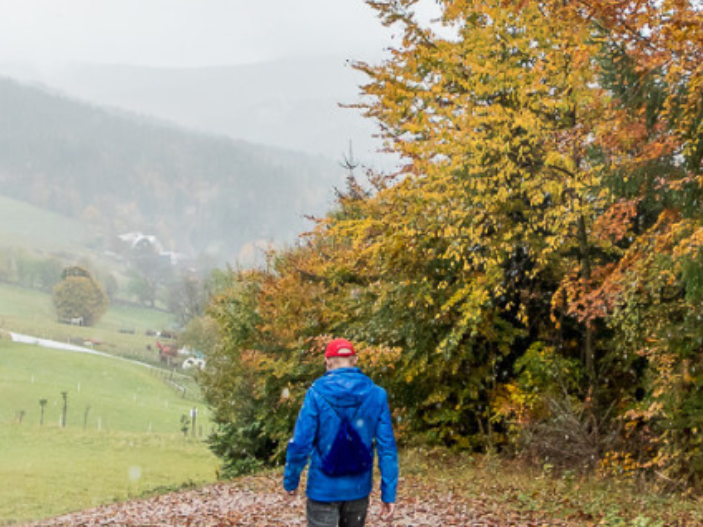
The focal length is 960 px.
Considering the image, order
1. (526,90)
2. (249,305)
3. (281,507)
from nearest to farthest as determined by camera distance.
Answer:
(281,507) < (526,90) < (249,305)

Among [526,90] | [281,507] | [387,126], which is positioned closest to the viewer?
[281,507]

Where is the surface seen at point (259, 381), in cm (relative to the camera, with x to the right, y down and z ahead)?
(-254, 335, 2752)

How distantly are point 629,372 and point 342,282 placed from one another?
331 inches

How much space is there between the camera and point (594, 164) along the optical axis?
15650 millimetres

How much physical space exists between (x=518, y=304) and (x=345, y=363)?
12.6 meters

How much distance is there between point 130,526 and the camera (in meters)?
13.6

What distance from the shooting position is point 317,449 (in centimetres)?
679

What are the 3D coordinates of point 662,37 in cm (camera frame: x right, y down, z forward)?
(360, -261, 1087)

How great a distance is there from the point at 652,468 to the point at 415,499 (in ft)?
13.7

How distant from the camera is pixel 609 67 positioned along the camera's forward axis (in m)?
13.6

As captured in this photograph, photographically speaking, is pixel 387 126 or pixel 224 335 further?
pixel 224 335

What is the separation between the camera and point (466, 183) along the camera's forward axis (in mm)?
17326

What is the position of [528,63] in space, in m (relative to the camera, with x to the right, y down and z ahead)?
(3.25, -3.65, 17.39)

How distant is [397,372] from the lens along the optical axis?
20.4m

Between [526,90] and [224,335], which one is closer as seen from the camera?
[526,90]

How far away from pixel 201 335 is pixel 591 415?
50.9 meters

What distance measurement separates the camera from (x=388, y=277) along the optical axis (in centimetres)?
2062

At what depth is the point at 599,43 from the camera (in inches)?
527

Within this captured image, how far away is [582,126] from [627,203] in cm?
389

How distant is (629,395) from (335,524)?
38.2 feet

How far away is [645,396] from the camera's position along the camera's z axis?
15.7 metres
